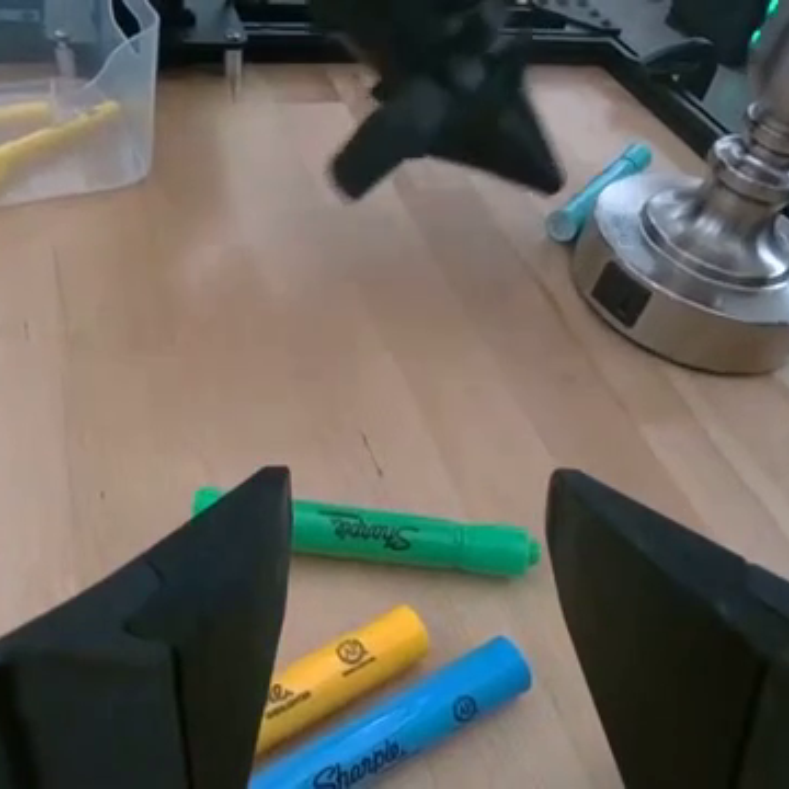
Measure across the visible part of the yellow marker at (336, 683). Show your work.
Actual size ≈ 1.7 cm
Edge pixels: (318, 651), (347, 702)
Size in the image = √((347 - 318)² + (702 - 651)²) = 59 px
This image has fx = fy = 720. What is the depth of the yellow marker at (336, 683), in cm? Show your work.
Distance from the camera = focal length × actual size / size in the image = 720 × 1.7 / 59 = 20.7 cm
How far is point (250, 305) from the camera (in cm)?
33.8
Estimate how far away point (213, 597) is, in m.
0.067
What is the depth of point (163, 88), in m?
0.465
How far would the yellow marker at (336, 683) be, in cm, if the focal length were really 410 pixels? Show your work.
Distance from the camera = focal length × actual size / size in the image = 410 × 1.7 / 59 = 11.8 cm
